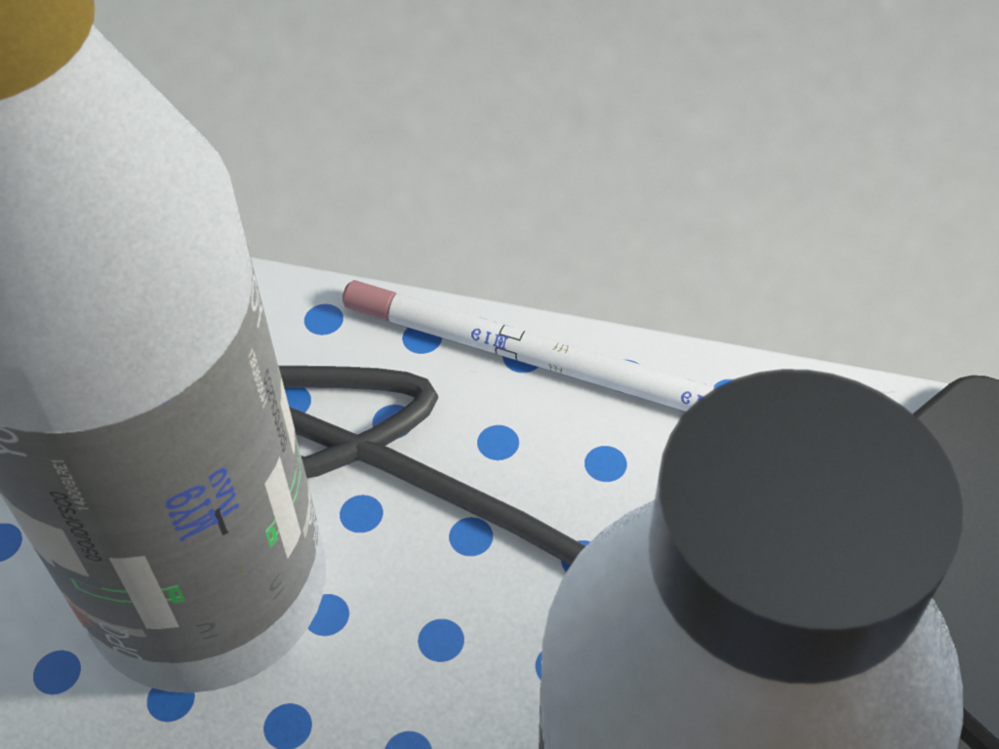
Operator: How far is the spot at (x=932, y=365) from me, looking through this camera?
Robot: 1280 mm
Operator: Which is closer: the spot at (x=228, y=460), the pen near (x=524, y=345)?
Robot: the spot at (x=228, y=460)
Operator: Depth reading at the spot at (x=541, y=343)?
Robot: 312 mm
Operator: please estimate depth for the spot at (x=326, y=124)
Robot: 1482 mm
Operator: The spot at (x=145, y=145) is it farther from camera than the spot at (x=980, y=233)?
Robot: no
